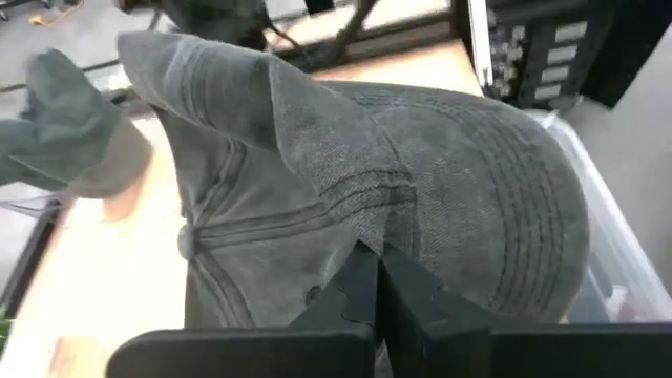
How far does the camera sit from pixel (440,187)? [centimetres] Maybe 11.3cm.
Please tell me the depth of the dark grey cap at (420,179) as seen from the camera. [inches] Estimated at 4.4in.
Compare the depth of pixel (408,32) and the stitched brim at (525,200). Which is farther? I'd go with pixel (408,32).
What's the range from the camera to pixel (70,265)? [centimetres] Estimated at 51.4cm.
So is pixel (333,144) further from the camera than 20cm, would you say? no
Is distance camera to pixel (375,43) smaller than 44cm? no
